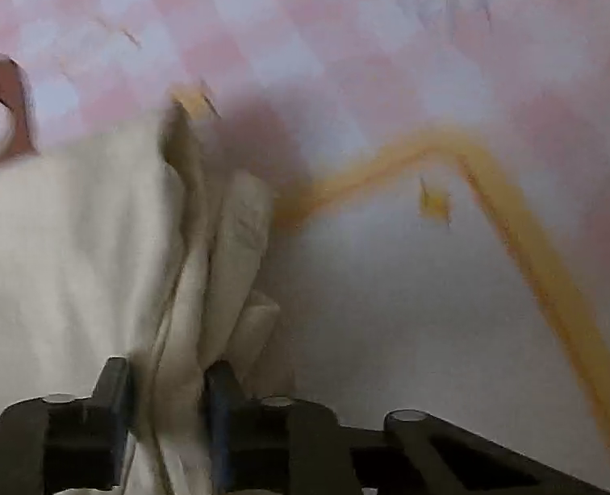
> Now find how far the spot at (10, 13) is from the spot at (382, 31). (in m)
0.217
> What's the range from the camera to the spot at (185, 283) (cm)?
14.1
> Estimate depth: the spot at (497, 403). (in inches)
6.5
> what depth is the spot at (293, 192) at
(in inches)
8.2
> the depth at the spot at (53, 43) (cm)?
27.7
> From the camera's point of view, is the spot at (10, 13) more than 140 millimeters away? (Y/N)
Y
